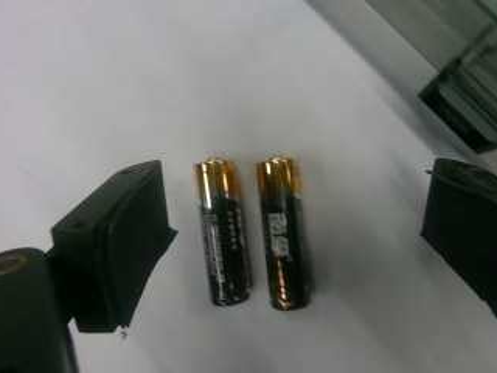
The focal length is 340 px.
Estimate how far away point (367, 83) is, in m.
0.11
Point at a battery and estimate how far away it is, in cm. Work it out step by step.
Location: (222, 227)
Opposite edges: (213, 158), (232, 303)
Apparent size = sqrt((232 - 213)**2 + (303 - 158)**2) = 146 px
True size ~ 4.9 cm
Distance = focal length * true size / apparent size = 340 * 4.9 / 146 = 11.4 cm
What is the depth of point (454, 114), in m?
0.10
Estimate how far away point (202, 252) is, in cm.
12.7
